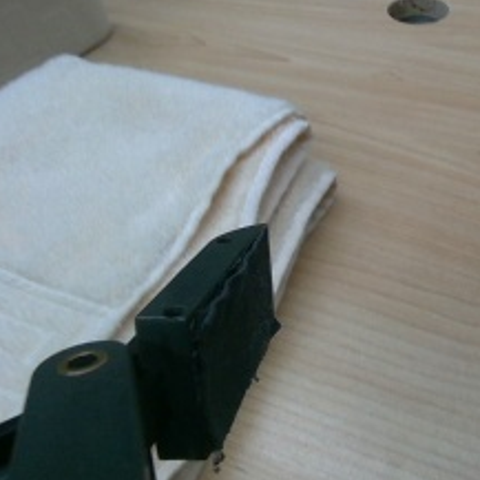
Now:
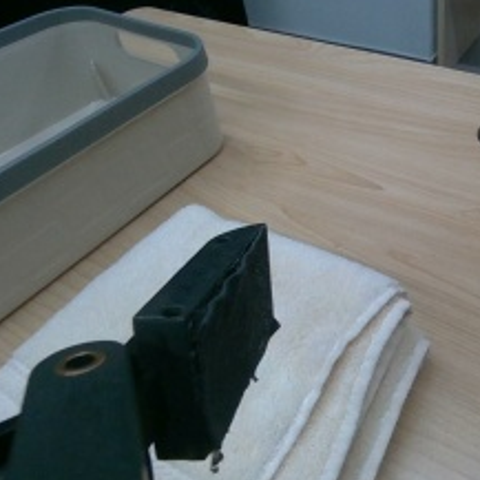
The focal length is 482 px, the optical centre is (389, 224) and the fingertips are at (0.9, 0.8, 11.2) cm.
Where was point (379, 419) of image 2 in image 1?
[281, 236]
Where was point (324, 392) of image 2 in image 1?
[211, 204]
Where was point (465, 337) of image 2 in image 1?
[375, 176]
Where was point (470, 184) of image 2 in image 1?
[380, 52]
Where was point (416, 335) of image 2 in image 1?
[320, 164]
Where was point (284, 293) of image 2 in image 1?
[169, 122]
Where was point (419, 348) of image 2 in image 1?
[324, 177]
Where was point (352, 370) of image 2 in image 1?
[246, 182]
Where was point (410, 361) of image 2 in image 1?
[314, 187]
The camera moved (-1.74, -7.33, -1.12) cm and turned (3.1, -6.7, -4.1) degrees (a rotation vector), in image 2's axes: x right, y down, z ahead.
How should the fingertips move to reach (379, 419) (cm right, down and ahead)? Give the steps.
In image 1: (281, 236)
Lens distortion: small
Corrected for the turn = (281, 236) rotated by (-3.1, 6.7, 4.1) degrees = (337, 256)
Disparity in y = 256 - 419 = -163 px
Pixels from centre = 256 - 224 = 32 px
Depth = (focal length × move down - pixels from centre × move ahead) / disparity = (482 × (-7.33) - 32 × (-1.12)) / (-163) = (-3533.06 - (-35.84)) / (-163) = -3497.22 / (-163) = 21.5 cm
Right of the camera = (x - centre x) × depth / focal length = (379 - 389) × 21.5 / 482 = -0.4 cm
Down from the camera = (y - centre y) × depth / focal length = (419 - 224) × 21.5 / 482 = 8.7 cm
From the fingertips = (right, down, depth) - fingertips = (-0.4, 8.7, 21.5) - (0.9, 0.8, 11.2) = (-1.3, 7.9, 10.3) cm
If I closed now, would that point be between the fingertips? no
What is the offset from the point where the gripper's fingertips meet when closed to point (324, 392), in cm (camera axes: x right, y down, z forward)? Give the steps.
In image 1: (211, 204)
Lens distortion: small
Corrected for the turn = (211, 204) rotated by (-3.1, 6.7, 4.1) degrees = (274, 220)
Disparity in y = 220 - 392 = -172 px
Pixels from centre = 220 - 224 = -4 px
Depth = (focal length × move down - pixels from centre × move ahead) / disparity = (482 × (-7.33) - (-4) × (-1.12)) / (-172) = (-3533.06 - 4.48) / (-172) = -3537.54 / (-172) = 20.6 cm
Right of the camera = (x - centre x) × depth / focal length = (324 - 389) × 20.6 / 482 = -2.8 cm
Down from the camera = (y - centre y) × depth / focal length = (392 - 224) × 20.6 / 482 = 7.2 cm
From the fingertips = (right, down, depth) - fingertips = (-2.8, 7.2, 20.6) - (0.9, 0.8, 11.2) = (-3.7, 6.4, 9.4) cm
If I closed now, would that point be between the fingertips? no
